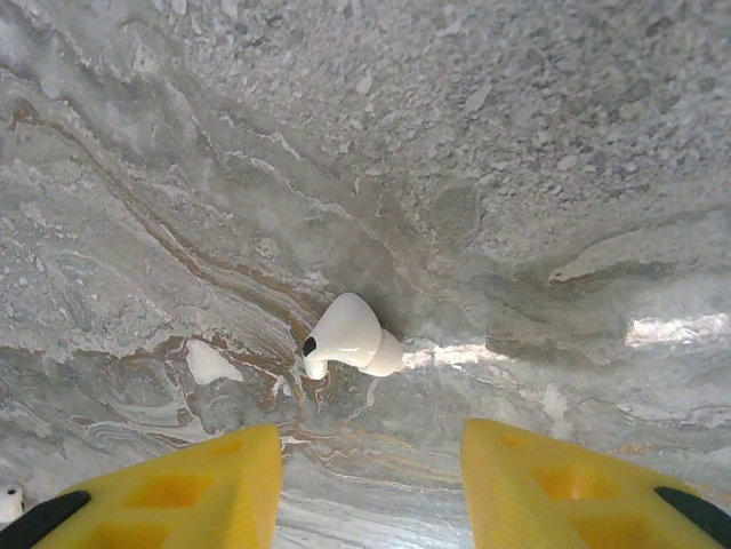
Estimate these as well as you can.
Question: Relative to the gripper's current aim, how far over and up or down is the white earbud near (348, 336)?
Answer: You'd go 0.5 cm left and 1.4 cm up.

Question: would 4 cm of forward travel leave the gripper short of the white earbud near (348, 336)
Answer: No

